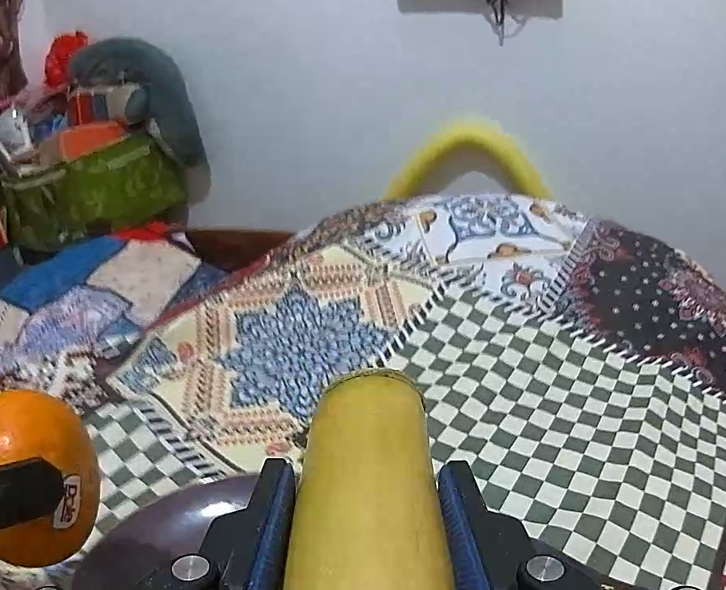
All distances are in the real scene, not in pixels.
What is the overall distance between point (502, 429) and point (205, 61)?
1521 mm

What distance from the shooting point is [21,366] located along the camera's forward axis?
0.35m

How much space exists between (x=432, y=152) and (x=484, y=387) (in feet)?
3.50

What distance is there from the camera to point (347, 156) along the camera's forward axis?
1.41 m

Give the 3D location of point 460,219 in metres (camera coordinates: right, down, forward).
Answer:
(0.096, -0.076, 0.480)

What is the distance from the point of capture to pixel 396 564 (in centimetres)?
7.9

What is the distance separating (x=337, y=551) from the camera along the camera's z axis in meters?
0.08

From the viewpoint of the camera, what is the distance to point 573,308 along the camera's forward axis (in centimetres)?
38.5

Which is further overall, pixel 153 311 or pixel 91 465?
pixel 153 311

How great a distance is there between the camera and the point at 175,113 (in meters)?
1.44

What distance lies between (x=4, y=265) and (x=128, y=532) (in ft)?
3.26

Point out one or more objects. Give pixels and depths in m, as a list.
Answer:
- orange (15, 433): 0.131 m

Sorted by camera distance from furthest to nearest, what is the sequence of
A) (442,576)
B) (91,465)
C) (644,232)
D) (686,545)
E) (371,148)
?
(371,148) > (644,232) > (686,545) > (91,465) > (442,576)

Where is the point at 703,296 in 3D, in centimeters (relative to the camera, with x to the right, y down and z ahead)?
(32.4, -0.9, 39.3)

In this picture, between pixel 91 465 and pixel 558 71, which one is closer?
pixel 91 465

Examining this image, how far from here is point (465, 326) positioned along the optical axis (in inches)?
15.27

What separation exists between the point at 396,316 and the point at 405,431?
28.4 cm

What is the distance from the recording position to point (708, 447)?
0.857 ft
